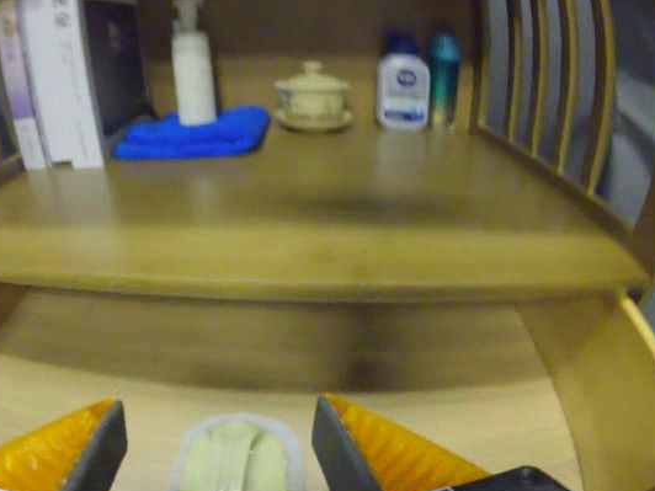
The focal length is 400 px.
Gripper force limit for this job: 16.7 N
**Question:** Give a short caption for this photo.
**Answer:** Gripper facing a wooden shelf with assorted items

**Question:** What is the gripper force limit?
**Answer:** 16.7 N

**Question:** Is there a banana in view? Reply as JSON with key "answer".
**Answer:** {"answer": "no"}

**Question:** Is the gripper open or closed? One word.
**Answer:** Open

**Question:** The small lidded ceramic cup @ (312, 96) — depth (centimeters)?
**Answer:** 39.1 centimeters

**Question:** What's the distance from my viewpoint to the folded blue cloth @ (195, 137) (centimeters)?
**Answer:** 34.5 centimeters

